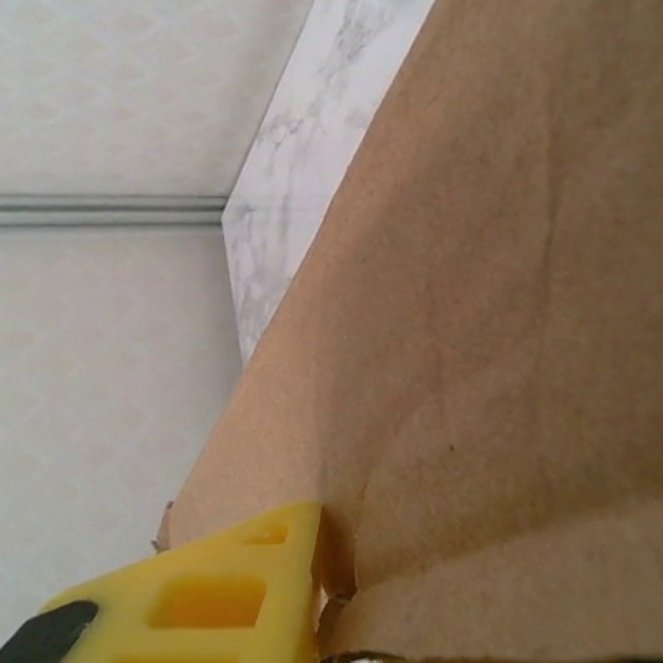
Q1. Distance between end-effector fingertips and the cardboard at x=561, y=366?
A1. 2.0 in

